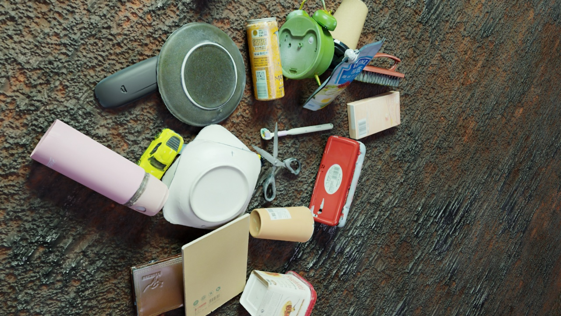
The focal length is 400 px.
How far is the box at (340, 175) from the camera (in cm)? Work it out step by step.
Edge pixels: (349, 138), (324, 224)
True span parallel to the image plane ≈ 20.6 cm
Span in pixels = √((349 − 324)² + (224 − 138)²) = 90 px
Distance = focal length × true span / span in pixels = 400 × 20.6 / 90 = 91.6 cm
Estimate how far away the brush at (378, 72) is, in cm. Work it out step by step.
Edge pixels: (362, 69), (404, 76)
True span parallel to the image plane ≈ 9.7 cm
Span in pixels = √((404 − 362)² + (76 − 69)²) = 43 px
Distance = focal length × true span / span in pixels = 400 × 9.7 / 43 = 90.2 cm
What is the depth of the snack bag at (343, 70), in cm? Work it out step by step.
Edge pixels: (370, 43), (311, 110)
True span parallel to the image plane ≈ 17.5 cm
Span in pixels = √((370 − 311)² + (110 − 43)²) = 89 px
Distance = focal length × true span / span in pixels = 400 × 17.5 / 89 = 78.7 cm
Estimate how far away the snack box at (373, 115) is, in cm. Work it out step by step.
Edge pixels: (348, 123), (400, 108)
True span parallel to the image plane ≈ 13.0 cm
Span in pixels = √((400 − 348)² + (123 − 108)²) = 54 px
Distance = focal length × true span / span in pixels = 400 × 13.0 / 54 = 96.3 cm
